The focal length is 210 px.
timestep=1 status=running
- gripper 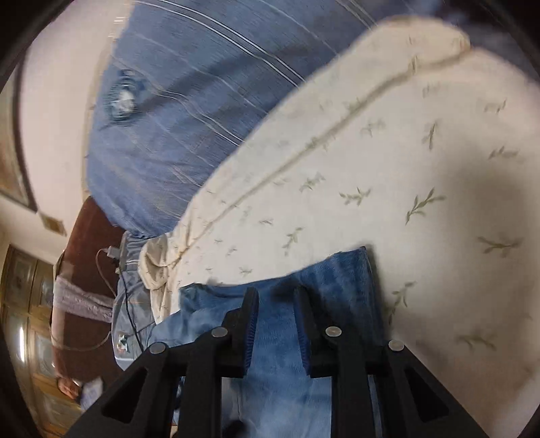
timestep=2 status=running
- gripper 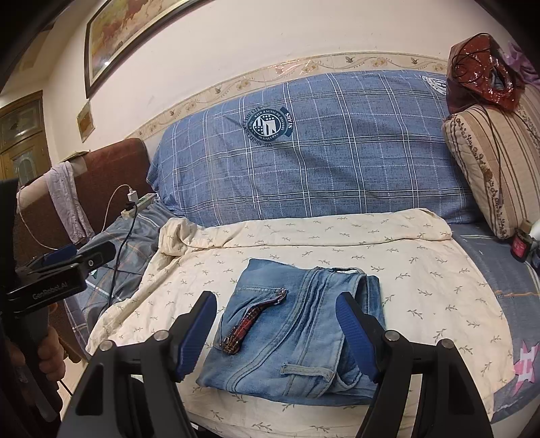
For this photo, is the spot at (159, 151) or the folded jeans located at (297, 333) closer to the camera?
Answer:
the folded jeans located at (297, 333)
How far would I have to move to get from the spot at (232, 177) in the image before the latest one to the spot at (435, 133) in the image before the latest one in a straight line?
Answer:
It comes to 297mm.
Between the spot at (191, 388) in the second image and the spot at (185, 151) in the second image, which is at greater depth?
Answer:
That's the spot at (185, 151) in the second image.
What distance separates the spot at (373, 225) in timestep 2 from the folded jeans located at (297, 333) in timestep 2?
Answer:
approx 338mm
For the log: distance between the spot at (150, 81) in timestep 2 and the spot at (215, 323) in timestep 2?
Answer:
Approximately 1298mm.
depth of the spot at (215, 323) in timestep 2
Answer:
Roughly 332mm from the viewpoint.
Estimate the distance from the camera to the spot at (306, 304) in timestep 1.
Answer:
101mm from the camera.
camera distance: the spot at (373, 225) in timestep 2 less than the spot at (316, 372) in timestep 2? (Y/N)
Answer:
N.
